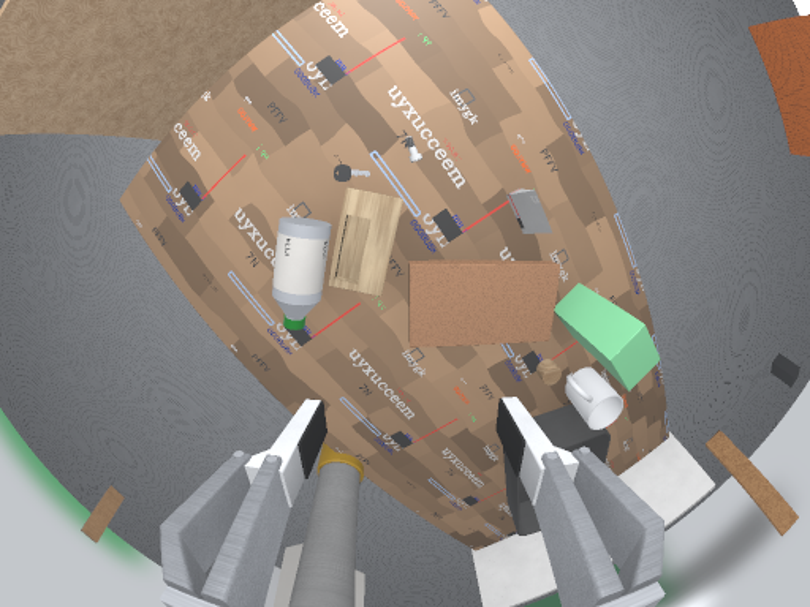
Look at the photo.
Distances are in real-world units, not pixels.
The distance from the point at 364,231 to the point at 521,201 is 205 millimeters.
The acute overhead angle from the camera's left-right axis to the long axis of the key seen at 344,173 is 4 deg.
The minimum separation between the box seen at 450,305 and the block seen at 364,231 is 26 millimeters.
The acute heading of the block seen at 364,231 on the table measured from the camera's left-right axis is 77 deg.
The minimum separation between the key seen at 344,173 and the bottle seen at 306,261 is 55 millimeters.
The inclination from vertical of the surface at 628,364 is 90 deg.
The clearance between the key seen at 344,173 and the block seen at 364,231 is 9 millimeters.
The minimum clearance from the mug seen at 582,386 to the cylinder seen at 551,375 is 11 millimeters.
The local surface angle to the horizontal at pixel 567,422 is 90 deg.
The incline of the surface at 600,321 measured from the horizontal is 90 deg.
